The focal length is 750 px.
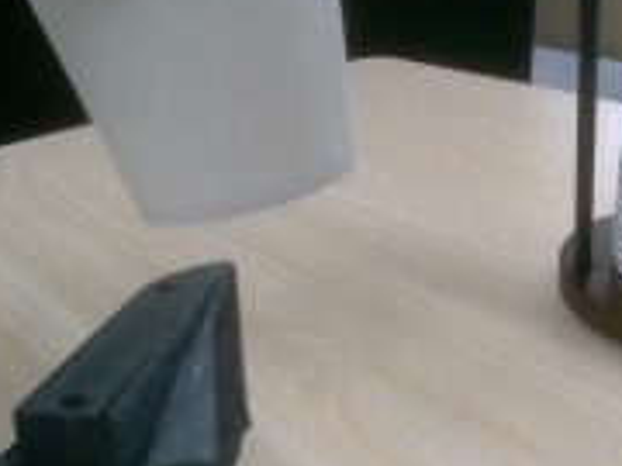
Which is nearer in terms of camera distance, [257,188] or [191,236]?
[257,188]

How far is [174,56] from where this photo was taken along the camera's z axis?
15.0 centimetres

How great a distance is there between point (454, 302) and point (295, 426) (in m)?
0.088

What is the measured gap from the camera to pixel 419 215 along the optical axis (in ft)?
1.208

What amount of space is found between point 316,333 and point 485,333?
63 mm

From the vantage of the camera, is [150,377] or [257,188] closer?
[150,377]

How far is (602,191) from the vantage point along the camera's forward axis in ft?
1.209

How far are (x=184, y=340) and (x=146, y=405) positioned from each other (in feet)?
0.035

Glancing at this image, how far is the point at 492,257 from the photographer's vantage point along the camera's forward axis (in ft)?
1.052

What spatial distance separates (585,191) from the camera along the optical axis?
26.2 centimetres

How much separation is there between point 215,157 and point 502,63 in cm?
142.4

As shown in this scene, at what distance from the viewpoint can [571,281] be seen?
0.273m

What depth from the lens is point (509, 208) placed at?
0.362 meters

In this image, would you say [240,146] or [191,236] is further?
[191,236]

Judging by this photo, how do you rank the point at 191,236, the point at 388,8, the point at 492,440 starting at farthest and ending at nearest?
the point at 388,8
the point at 191,236
the point at 492,440

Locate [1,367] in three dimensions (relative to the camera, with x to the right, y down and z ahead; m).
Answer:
(-0.110, 0.049, 0.293)

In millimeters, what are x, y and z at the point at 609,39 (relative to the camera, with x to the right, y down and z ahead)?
(787, -513, 1896)

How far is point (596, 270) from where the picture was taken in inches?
10.86

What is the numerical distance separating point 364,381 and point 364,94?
13.98 inches

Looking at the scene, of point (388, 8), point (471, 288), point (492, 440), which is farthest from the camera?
point (388, 8)

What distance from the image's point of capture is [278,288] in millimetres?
319

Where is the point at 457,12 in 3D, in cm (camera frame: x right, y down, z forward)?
(28.2, -42.3, 142.2)

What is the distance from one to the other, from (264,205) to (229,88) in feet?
0.086
